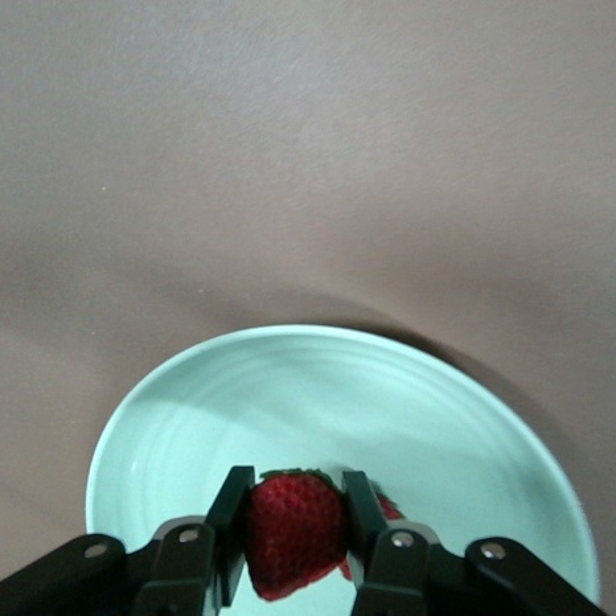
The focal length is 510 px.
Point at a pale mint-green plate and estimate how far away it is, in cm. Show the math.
Position in the image: (272, 397)
Edge pixels: (107, 425), (563, 474)
Size in pixels = sqrt((563 - 107)**2 + (474 - 425)**2) = 459 px
Actual size ~ 16.7 cm
Depth = focal length * actual size / size in pixels = 510 * 16.7 / 459 = 18.6 cm
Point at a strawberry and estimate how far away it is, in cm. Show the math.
Position in the image: (296, 516)
Edge pixels: (296, 469), (296, 588)
Size in pixels = 588 - 469 = 119 px
Actual size ~ 3.1 cm
Depth = focal length * actual size / size in pixels = 510 * 3.1 / 119 = 13.3 cm
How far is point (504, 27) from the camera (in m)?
0.161
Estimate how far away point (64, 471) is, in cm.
24.6
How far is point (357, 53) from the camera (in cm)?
17.2
